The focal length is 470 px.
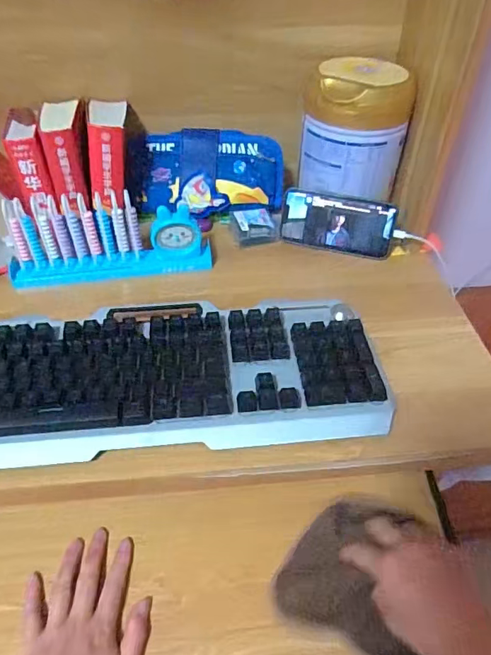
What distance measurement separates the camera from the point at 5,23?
60.2 centimetres

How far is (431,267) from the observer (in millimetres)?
595

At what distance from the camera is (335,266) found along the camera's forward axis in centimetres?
60.6

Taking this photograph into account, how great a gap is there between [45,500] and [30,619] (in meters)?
0.13

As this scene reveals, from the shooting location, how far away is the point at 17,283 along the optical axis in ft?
1.90

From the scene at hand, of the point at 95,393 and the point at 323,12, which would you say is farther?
the point at 323,12

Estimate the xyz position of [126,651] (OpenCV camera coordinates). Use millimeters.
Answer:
(-105, 288, 420)

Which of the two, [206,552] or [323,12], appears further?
[323,12]

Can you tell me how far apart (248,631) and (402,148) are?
1.913 feet

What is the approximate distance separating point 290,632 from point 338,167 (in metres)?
0.52

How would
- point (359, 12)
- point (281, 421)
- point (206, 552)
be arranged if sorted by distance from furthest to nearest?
point (359, 12) → point (206, 552) → point (281, 421)

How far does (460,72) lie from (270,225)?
275 millimetres

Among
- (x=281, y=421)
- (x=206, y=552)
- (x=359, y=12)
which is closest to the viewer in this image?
(x=281, y=421)

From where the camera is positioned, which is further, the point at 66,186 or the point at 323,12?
the point at 323,12

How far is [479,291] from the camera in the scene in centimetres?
105.6

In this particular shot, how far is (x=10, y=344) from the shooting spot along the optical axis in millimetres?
458

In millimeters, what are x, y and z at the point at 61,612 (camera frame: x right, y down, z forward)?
(-170, 264, 438)

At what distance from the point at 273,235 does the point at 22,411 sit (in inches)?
15.07

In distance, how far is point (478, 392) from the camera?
1.559ft

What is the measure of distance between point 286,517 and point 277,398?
0.23 metres

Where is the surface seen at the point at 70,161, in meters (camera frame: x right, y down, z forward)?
(-0.211, -0.200, 0.568)

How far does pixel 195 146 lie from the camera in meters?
0.65

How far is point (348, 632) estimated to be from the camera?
44.4 cm
